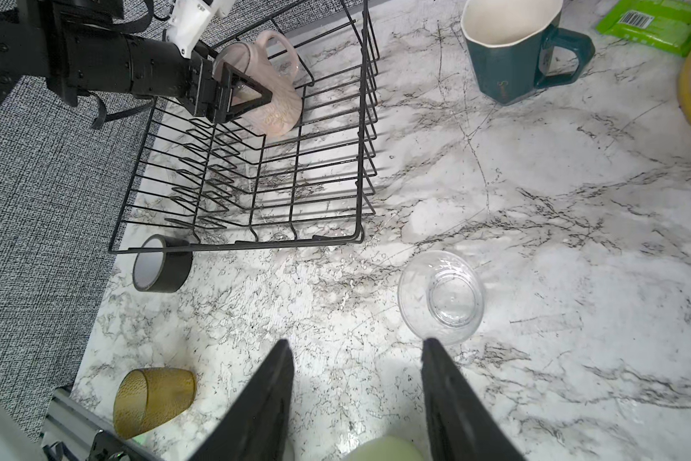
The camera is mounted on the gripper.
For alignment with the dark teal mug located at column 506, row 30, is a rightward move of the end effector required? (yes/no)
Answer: Yes.
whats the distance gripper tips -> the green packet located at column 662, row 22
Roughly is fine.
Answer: 42 centimeters.
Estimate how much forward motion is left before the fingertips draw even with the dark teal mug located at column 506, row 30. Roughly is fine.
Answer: 29 centimeters.
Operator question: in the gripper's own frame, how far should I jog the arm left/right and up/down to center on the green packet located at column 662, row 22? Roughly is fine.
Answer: 31 centimeters to the right, 10 centimeters up.
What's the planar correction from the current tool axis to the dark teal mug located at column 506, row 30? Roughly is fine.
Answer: 16 centimeters to the right, 9 centimeters up.
